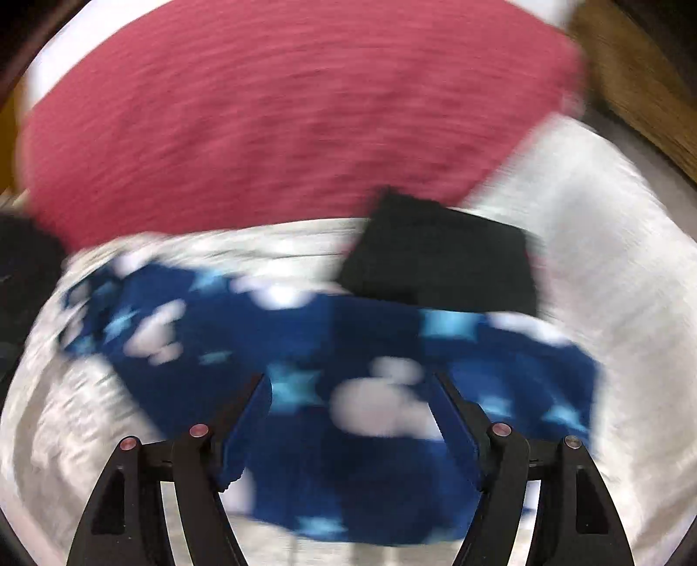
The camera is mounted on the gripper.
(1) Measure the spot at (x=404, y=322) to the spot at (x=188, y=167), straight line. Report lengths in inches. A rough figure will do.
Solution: 16 in
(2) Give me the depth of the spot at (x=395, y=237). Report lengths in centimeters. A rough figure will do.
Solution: 31 cm
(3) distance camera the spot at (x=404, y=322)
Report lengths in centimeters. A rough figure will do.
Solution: 29 cm
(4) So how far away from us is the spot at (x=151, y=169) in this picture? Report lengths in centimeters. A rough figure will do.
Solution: 34 cm
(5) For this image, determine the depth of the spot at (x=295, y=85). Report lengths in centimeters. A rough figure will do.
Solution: 28 cm
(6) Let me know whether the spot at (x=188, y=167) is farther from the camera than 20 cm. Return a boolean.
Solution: true
